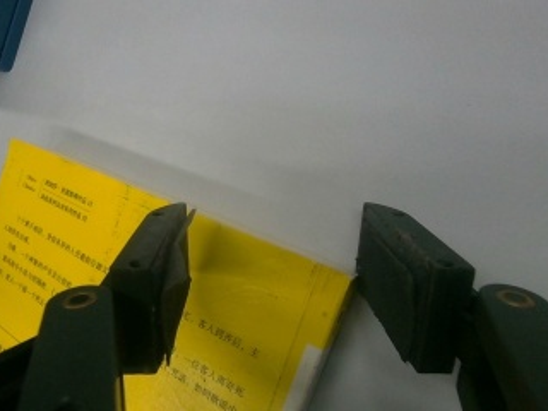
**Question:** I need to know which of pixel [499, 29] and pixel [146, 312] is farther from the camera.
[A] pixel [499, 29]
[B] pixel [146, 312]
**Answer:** A

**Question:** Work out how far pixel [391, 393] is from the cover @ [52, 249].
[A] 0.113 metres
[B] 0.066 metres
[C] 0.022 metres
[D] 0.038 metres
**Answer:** A

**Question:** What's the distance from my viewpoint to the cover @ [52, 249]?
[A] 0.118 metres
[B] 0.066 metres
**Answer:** A

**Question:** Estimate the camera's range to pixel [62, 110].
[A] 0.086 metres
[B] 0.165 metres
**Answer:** B

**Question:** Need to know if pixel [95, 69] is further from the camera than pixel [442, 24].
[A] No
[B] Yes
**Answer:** B

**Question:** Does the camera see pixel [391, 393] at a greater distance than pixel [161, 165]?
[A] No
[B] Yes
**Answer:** A

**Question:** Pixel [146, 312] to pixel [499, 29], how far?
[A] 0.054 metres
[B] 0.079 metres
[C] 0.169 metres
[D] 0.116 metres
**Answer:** D

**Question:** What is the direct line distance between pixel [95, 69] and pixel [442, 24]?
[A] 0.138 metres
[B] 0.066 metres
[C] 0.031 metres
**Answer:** A

